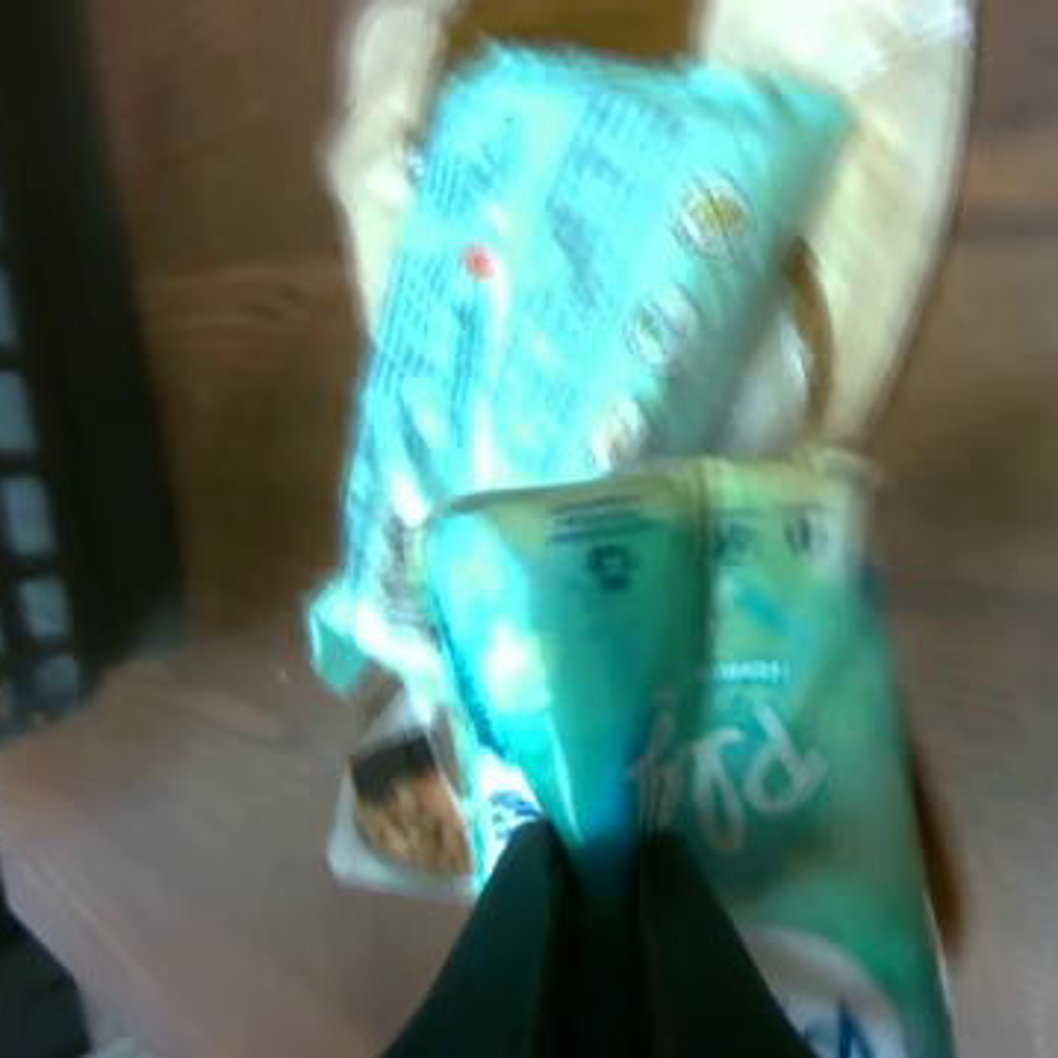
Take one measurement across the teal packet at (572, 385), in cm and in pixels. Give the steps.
Actual size ≈ 6.5 cm
Edge pixels: (376, 332), (720, 426)
Size in pixels = √((720 - 376)² + (426 - 332)²) = 357 px
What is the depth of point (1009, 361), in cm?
15.7
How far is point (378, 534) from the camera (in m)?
0.171
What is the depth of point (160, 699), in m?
0.425
